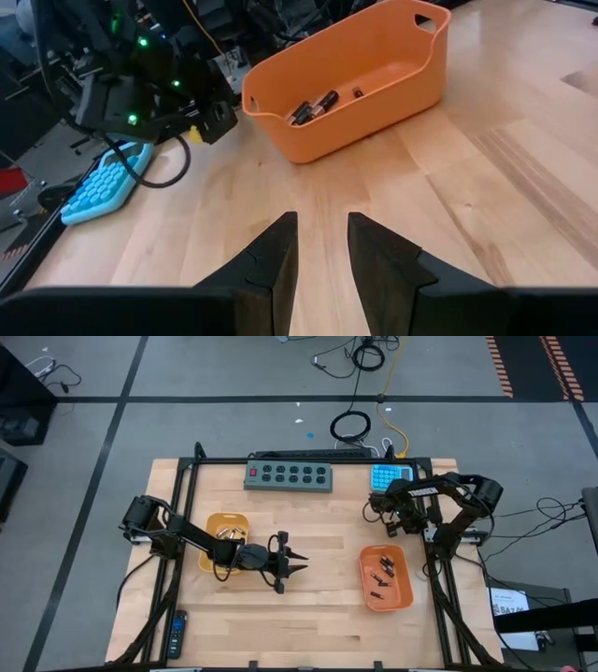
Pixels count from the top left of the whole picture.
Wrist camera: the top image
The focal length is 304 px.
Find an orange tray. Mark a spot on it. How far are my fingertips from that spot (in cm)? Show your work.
Where the fingertips would meet: pixel (329, 224), depth: about 11.0 cm
Orange tray: pixel (350, 79), depth: about 39.3 cm
Forward = object depth - fingertip depth = 39.3 - 11.0 = 28.3 cm
Right of the fingertips: about 5.4 cm
Down from the fingertips: about -13.8 cm
Straight-line distance = sqrt(forward^2 + right^2 + down^2) = sqrt(28.3^2 + 5.4^2 + (-13.8)^2) = 31.9 cm
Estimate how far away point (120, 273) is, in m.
0.318
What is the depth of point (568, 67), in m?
0.263
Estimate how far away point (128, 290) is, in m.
0.035
